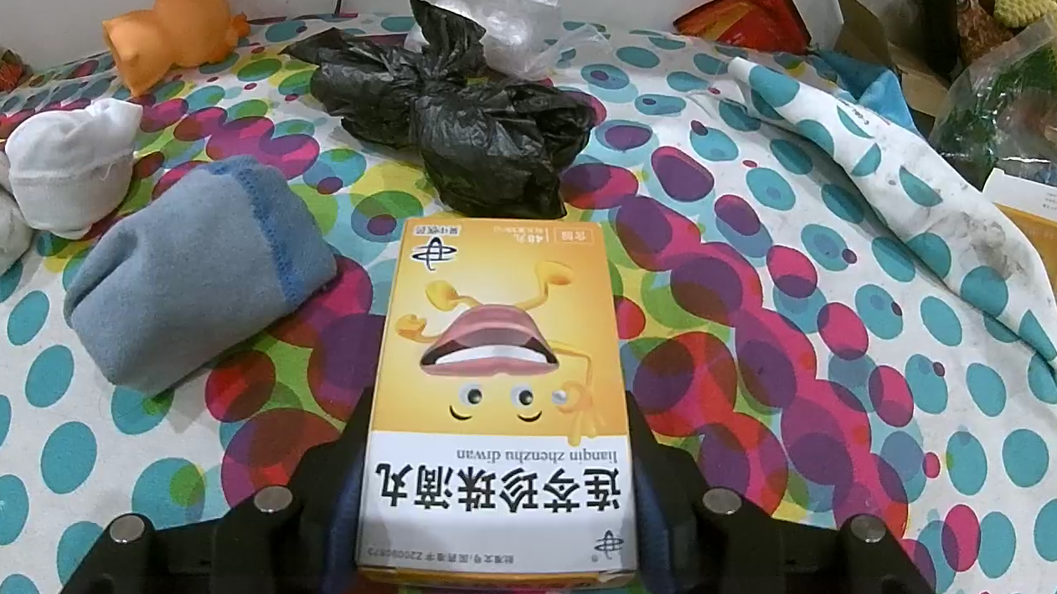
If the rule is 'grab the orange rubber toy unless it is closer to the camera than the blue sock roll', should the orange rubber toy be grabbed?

yes

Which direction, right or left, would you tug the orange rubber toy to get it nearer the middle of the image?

right

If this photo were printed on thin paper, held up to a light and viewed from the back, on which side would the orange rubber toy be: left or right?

right

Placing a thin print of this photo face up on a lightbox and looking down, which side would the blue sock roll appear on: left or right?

left

